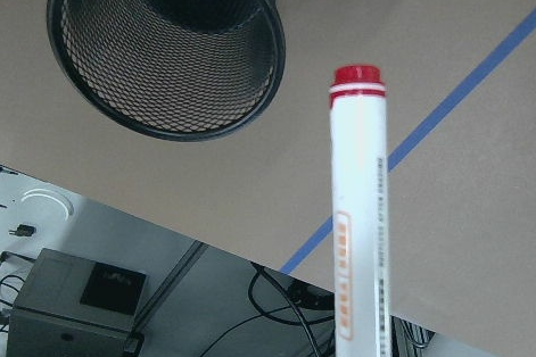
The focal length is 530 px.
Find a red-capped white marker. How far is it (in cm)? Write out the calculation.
Position in the image: (357, 90)
Edges: (335, 267), (387, 266)
Apparent size = √((387 - 335)² + (267 - 266)²) = 52 px
Actual size ≈ 1.3 cm
Distance from the camera = focal length · actual size / apparent size = 530 · 1.3 / 52 = 13.2 cm
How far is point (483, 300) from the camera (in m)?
0.517
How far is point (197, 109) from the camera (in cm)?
25.2
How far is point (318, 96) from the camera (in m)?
0.347
